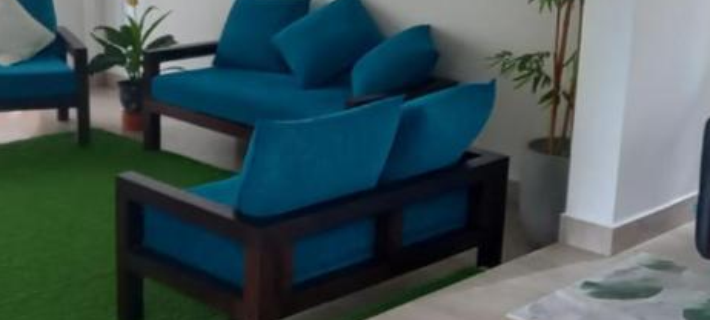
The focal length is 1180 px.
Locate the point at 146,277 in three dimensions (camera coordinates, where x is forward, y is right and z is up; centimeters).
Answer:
(380, -68, -38)

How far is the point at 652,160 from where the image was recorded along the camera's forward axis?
4640 mm

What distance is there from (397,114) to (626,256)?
1.28 metres

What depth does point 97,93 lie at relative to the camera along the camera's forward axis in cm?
746

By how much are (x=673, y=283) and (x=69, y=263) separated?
2197 mm

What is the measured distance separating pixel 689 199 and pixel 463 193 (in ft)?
4.09

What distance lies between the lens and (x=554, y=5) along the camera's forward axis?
501 cm

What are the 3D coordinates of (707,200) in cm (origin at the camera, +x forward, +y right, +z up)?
(423, 125, -14)

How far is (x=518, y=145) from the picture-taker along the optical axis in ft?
18.0

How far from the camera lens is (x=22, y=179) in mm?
5468

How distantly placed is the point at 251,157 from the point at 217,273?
0.48 meters

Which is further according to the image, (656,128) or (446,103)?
(656,128)

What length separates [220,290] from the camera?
359 centimetres

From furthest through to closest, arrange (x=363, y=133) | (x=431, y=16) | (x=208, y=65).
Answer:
(x=208, y=65) > (x=431, y=16) > (x=363, y=133)

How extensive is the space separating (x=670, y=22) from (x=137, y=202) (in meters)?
2.13

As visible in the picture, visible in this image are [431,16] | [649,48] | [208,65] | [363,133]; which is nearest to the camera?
[363,133]

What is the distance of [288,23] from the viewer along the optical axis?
609 cm

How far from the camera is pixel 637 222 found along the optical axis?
462 centimetres

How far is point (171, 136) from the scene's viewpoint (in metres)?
6.51

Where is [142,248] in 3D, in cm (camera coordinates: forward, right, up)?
(380, -69, -29)

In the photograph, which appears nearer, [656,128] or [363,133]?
[363,133]

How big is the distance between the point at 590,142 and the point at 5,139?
10.8ft

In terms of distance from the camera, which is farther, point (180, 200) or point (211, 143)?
point (211, 143)
